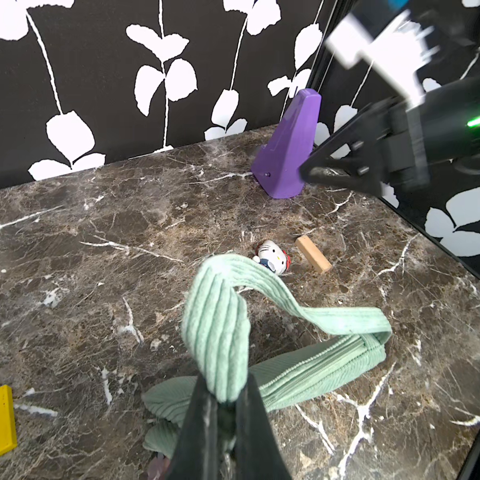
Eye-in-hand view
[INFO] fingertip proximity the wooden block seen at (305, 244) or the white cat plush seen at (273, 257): the white cat plush
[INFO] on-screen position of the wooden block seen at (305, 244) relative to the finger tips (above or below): above
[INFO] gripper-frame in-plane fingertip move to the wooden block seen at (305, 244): right by 0.148 m, down by 0.162 m
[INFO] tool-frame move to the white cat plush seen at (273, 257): right by 0.075 m, down by 0.147 m, forward by 0.317 m
